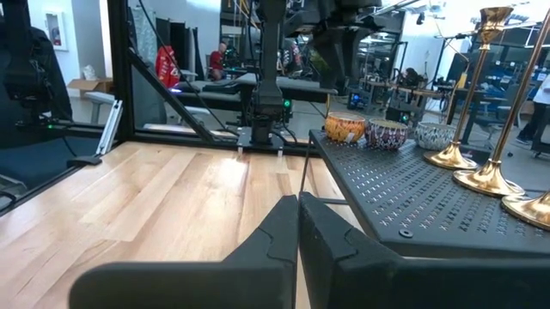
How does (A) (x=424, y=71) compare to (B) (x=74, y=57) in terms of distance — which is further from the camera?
(A) (x=424, y=71)

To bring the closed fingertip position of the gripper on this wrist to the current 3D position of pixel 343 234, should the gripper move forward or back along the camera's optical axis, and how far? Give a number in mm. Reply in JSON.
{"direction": "back", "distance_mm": 39}

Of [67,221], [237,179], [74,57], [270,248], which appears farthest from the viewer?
[74,57]

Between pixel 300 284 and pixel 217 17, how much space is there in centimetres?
374.9

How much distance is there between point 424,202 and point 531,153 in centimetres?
484.6

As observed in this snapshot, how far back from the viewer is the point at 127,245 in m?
0.359

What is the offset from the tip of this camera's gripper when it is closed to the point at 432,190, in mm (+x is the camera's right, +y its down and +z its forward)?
(154, 18, 181)

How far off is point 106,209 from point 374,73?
3.946 meters

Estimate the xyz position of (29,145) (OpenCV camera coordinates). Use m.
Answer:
(-0.610, -0.025, 0.685)

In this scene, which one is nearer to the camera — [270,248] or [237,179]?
[270,248]

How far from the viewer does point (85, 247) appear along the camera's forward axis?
0.348 m

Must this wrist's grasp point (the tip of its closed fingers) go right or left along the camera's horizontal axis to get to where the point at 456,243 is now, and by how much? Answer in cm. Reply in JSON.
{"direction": "right", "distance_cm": 11.9}

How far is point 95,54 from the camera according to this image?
3.134 metres

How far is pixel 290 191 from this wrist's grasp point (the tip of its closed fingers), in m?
0.449

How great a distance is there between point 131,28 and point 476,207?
0.771m

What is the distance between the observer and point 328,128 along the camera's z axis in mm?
445

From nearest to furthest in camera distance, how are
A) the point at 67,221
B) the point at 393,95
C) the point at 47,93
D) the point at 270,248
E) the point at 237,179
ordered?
the point at 270,248 < the point at 67,221 < the point at 237,179 < the point at 47,93 < the point at 393,95

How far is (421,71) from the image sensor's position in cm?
368.6

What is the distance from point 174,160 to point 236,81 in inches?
26.76

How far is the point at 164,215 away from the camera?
0.433 m

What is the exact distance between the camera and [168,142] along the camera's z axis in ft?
2.492

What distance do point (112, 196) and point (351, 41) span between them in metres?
0.474

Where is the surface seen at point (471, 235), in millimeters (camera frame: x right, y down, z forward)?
(149, 61, 210)

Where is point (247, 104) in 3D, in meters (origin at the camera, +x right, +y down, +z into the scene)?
(-0.125, -0.229, 1.242)

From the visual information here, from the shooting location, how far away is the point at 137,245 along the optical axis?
1.189 feet

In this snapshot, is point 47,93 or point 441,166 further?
point 47,93

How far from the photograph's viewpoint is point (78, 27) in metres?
2.938
